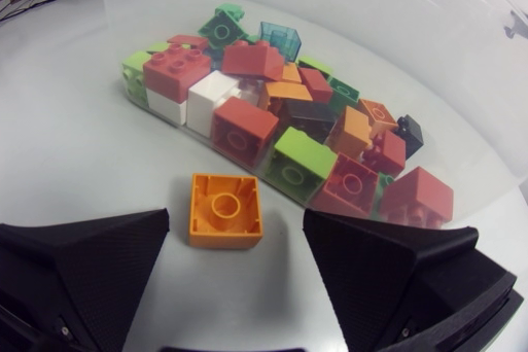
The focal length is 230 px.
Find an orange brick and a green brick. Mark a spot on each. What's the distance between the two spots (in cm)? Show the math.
Orange brick: at (217, 199), depth ~ 10.6 cm
Green brick: at (302, 163), depth ~ 10.9 cm
Difference in the image plane ~ 4.3 cm
Depth difference = 10.9 - 10.6 = 0.3 cm
Distance = sqrt(difference in the image plane**2 + depth difference**2) = sqrt(4.3**2 + 0.3**2) = 4.3 cm
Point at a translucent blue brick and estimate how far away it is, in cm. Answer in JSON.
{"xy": [281, 36], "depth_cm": 7.2}
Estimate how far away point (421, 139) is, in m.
0.063
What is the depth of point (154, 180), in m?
0.130
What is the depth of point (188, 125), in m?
0.146
